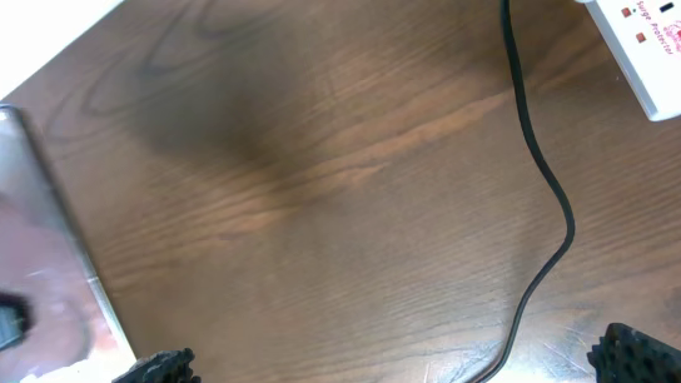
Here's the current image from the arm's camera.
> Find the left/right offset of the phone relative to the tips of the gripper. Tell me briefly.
Estimate: 15.8 cm left.
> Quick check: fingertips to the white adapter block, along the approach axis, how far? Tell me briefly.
That'd be 23.8 cm.
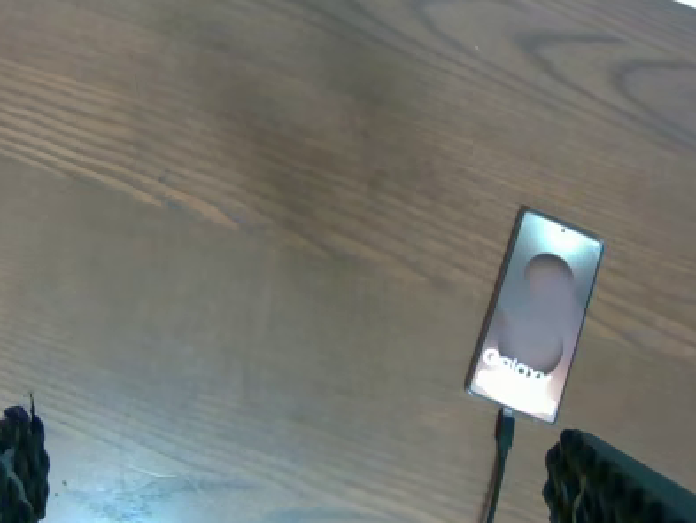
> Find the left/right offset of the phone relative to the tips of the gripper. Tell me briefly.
Estimate: 20.0 cm right.
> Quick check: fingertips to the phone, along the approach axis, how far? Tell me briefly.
That'd be 35.3 cm.
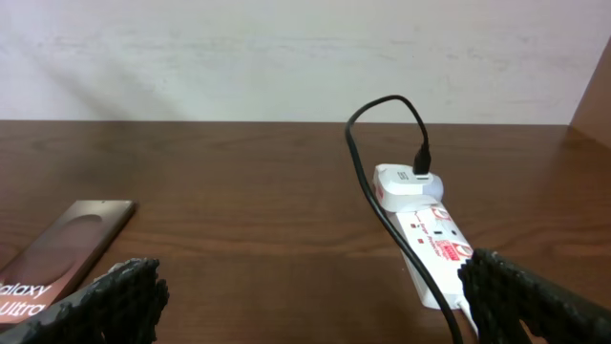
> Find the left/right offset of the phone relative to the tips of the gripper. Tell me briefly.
Estimate: 24.5 cm left.
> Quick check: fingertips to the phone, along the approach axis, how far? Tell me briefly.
That'd be 14.6 cm.
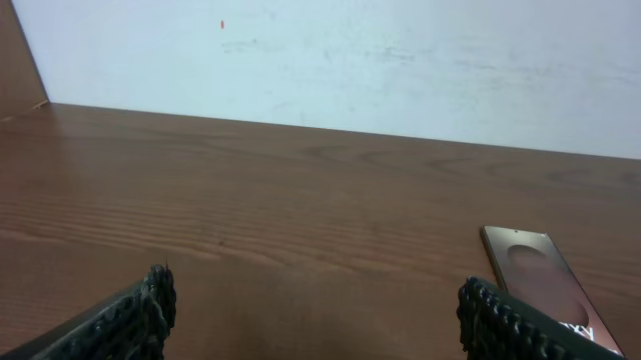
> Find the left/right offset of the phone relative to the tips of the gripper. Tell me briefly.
Estimate: 21.3 cm right.
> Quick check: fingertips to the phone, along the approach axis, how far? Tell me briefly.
That'd be 17.7 cm.
